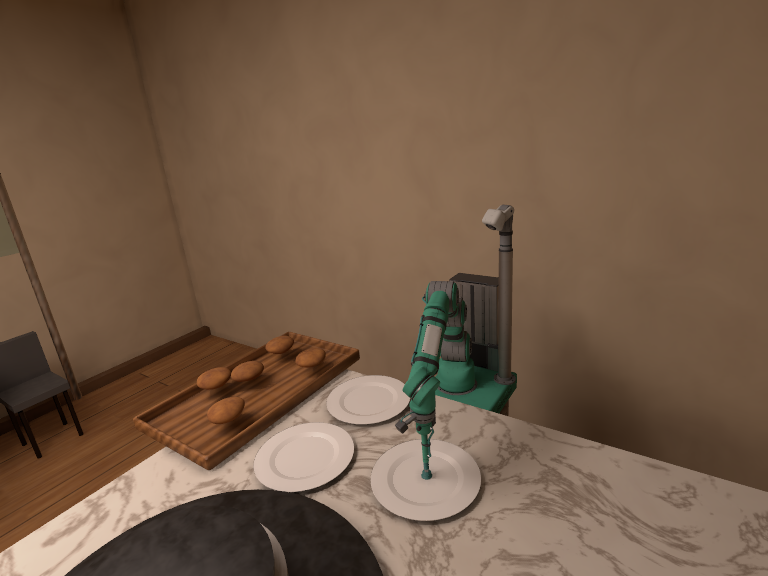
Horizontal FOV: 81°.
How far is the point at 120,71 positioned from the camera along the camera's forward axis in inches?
147.38

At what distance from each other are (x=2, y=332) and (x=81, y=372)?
0.67 m

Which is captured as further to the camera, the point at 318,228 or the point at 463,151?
the point at 318,228

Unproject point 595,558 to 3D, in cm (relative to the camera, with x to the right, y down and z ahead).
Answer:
(49.1, 62.8, 104.9)

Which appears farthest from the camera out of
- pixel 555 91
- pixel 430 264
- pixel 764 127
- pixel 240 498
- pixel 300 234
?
pixel 300 234

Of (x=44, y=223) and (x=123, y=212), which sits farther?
(x=123, y=212)

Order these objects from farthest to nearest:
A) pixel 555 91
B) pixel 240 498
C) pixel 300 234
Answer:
pixel 300 234 → pixel 555 91 → pixel 240 498

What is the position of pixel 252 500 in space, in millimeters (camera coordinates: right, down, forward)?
(-366, 592, 1259)

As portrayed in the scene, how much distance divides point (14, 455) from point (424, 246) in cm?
309.3

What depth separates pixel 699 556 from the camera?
3.388 ft

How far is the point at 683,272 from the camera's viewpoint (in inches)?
82.19

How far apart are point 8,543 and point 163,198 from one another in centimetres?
282.5

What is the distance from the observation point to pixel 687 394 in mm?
2253

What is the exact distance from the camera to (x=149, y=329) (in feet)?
13.88

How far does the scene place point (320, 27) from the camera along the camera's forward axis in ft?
8.99

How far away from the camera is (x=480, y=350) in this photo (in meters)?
1.97

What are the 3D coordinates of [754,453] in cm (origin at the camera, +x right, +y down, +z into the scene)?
(177.9, 79.5, 217.1)

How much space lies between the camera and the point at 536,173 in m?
2.31

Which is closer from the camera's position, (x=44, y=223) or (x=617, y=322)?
(x=617, y=322)

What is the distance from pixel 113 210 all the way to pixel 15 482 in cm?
213.1

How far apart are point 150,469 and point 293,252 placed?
225.0 cm

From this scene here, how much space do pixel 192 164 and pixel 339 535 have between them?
11.758 ft

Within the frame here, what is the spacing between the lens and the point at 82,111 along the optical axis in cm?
355.5
